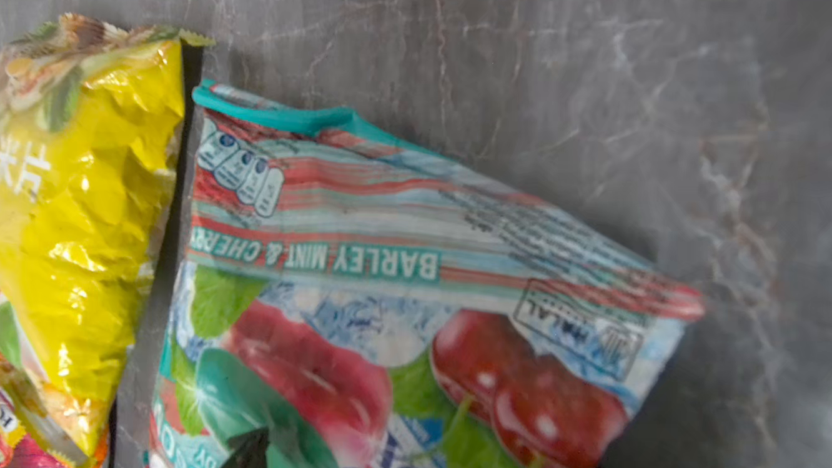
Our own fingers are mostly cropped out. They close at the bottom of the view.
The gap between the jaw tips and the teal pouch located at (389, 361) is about 26 mm.
